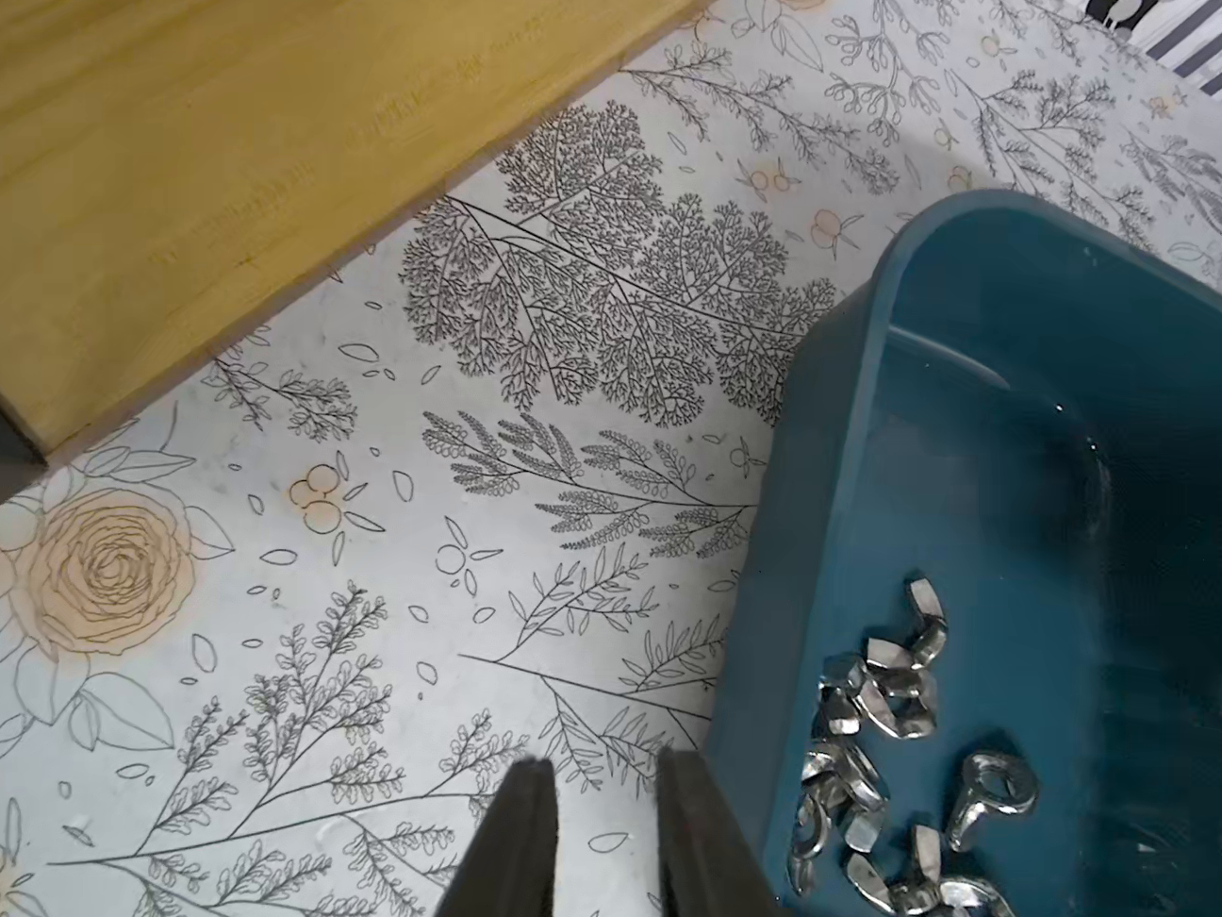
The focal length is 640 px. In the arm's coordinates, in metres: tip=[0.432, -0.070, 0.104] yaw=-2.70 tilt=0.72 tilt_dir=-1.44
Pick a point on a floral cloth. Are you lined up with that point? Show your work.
Floral cloth: at (123, 729)
Spot straight below the gripper: (508, 678)
Offset right in the picture ≈ -0.094 m
Offset up in the picture ≈ -0.007 m
Picture right, in the arm's axes = (cos(yaw), sin(yaw)) = (cos(-2.70), sin(-2.70)) = (-0.904, -0.427)
Picture up, in the arm's axes = (-sin(yaw), cos(yaw)) = (0.427, -0.904)
Move = offset right × picture right + offset up × picture up = -0.094 × (-0.904, -0.427) + (-0.007) × (0.427, -0.904) = (0.082, 0.046) m
New position = tip + move = (0.432, -0.070) + (0.082, 0.046) = (0.514, -0.024) m
Distance to move = √(0.082² + 0.046²) = 0.094 m
Lined up (within 0.02 m)? 0.094 ≥ 0.02, so no
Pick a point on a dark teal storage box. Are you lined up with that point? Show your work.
Dark teal storage box: at (1053, 434)
Spot straight below the gripper: (508, 678)
Offset right in the picture ≈ 0.204 m
Offset up in the picture ≈ 0.075 m
Picture right, in the arm's axes = (cos(yaw), sin(yaw)) = (cos(-2.70), sin(-2.70)) = (-0.904, -0.427)
Picture up, in the arm's axes = (-sin(yaw), cos(yaw)) = (0.427, -0.904)
Move = offset right × picture right + offset up × picture up = 0.204 × (-0.904, -0.427) + 0.075 × (0.427, -0.904) = (-0.152, -0.155) m
New position = tip + move = (0.432, -0.070) + (-0.152, -0.155) = (0.280, -0.225) m
Distance to move = √((-0.152)² + (-0.155)²) = 0.217 m
Lined up (within 0.02 m)? 0.217 ≥ 0.02, so no
